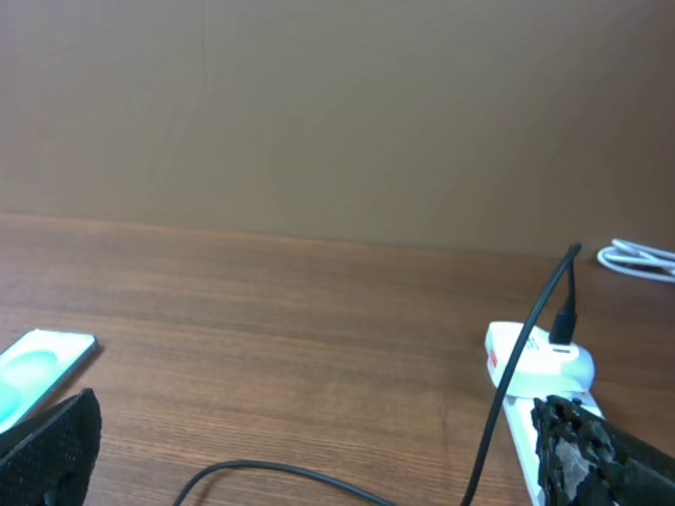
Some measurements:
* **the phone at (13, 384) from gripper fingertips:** 35.0 centimetres.
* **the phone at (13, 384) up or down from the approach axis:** Down.
